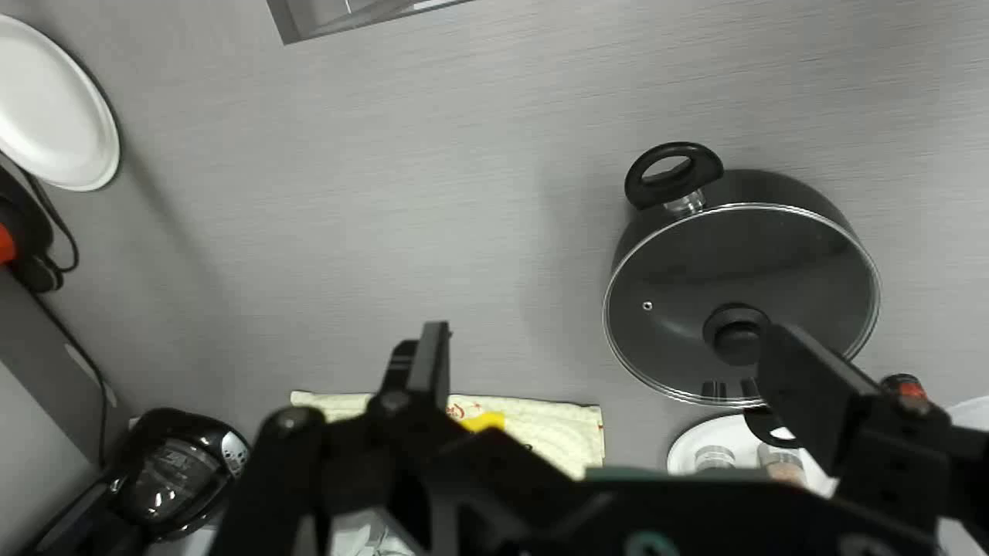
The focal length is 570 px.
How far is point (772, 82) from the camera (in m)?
0.531
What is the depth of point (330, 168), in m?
0.704
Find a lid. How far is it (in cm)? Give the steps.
Location: (753, 263)
Opposite edges: (623, 362), (855, 240)
Size in the image = √((855 - 623)² + (362 - 240)²) = 262 px
Real size ≈ 25.0 cm
Depth = focal length × real size / size in the image = 570 × 25.0 / 262 = 54.4 cm
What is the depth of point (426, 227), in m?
0.720
